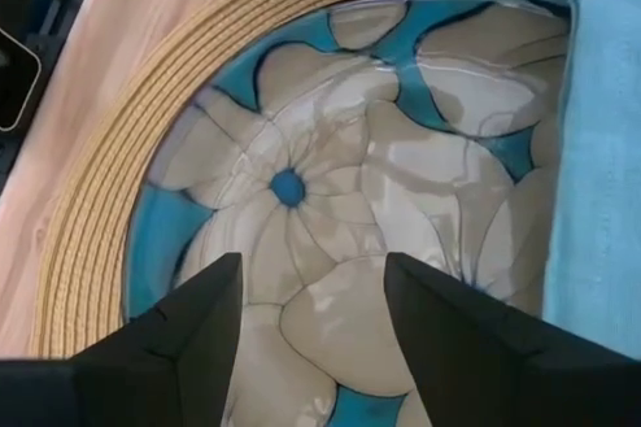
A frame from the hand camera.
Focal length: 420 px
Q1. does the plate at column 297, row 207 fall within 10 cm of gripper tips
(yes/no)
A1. yes

